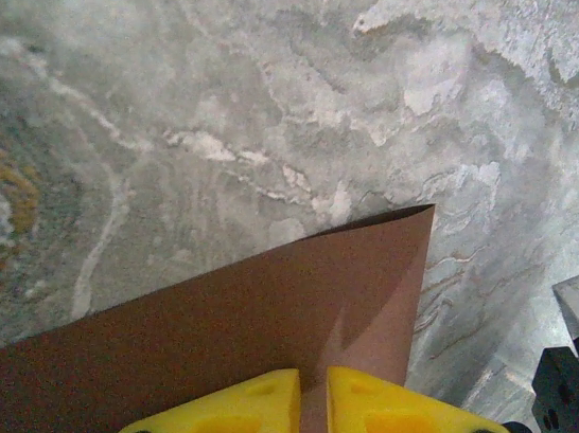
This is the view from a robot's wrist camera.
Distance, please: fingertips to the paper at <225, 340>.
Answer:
about 1.2 in
